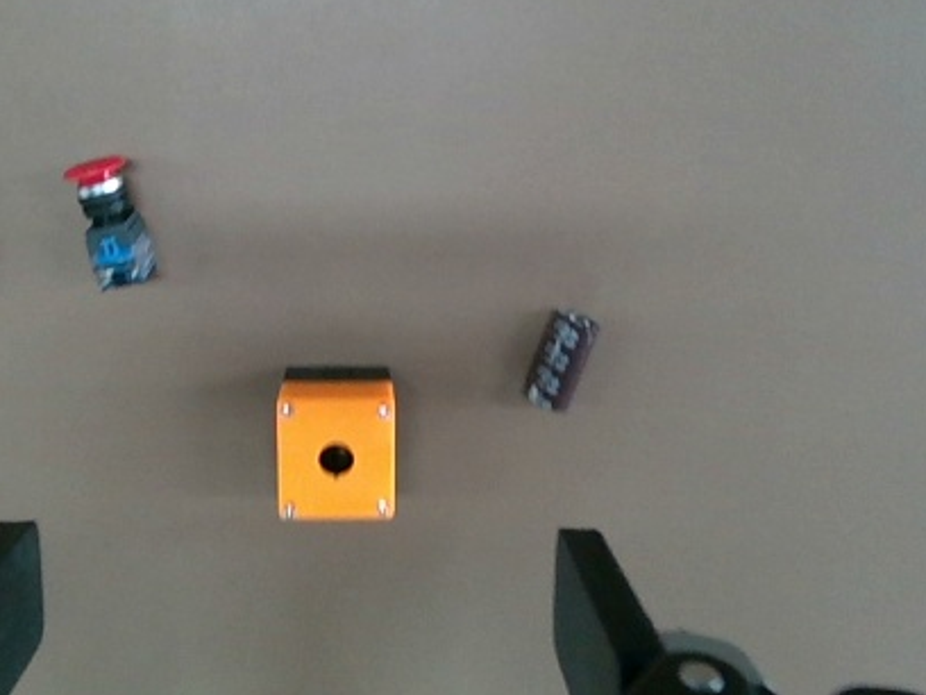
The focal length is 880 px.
**I want to know the distance between the gripper fingertips and the red cap.
Options: 40.8 centimetres | 21.4 centimetres | 78.0 centimetres**
40.8 centimetres

